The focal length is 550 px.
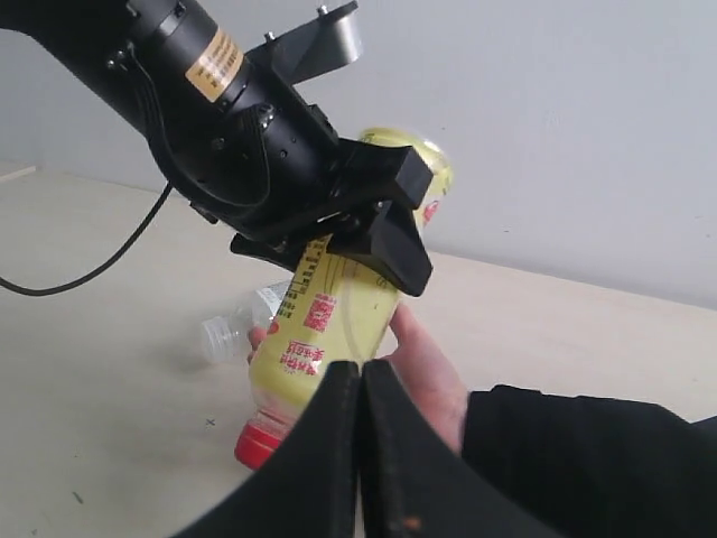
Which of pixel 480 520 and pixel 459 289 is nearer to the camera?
pixel 480 520

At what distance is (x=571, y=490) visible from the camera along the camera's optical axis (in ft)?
0.932

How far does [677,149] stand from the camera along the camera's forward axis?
0.581m

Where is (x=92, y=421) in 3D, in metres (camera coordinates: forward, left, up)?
(0.461, 0.219, -0.145)

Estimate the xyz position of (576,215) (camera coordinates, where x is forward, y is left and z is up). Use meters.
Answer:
(0.657, -0.260, 0.037)

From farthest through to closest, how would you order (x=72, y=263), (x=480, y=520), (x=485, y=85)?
(x=72, y=263) > (x=485, y=85) > (x=480, y=520)

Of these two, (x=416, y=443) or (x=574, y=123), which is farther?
(x=574, y=123)

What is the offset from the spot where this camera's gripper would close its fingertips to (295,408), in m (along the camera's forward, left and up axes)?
(0.128, 0.027, -0.041)

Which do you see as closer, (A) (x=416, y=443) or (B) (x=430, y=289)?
(A) (x=416, y=443)

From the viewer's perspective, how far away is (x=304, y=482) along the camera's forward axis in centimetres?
7.2

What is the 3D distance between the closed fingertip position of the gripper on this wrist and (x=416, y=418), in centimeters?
3.1

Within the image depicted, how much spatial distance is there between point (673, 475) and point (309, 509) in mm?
265

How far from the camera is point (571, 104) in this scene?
0.603 metres

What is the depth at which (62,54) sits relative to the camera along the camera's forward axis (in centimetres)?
22.2

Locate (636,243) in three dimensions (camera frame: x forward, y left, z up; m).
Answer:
(0.642, -0.323, 0.004)

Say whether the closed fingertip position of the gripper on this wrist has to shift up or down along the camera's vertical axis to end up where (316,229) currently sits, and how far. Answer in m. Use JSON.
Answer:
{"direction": "up", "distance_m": 0.041}

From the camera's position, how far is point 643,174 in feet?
1.986

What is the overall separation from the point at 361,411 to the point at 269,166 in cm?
17.1

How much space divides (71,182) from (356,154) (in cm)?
85.6

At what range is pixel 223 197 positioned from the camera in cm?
25.6

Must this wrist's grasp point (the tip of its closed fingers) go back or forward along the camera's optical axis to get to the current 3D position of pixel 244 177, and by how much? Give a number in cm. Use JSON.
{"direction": "forward", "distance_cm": 13.1}

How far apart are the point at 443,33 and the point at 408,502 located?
628mm

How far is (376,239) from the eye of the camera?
245mm

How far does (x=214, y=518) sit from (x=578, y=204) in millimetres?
653

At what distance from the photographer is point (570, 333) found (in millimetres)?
584

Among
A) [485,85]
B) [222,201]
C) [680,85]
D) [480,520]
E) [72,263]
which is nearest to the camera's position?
[480,520]

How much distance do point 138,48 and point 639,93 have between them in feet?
1.714
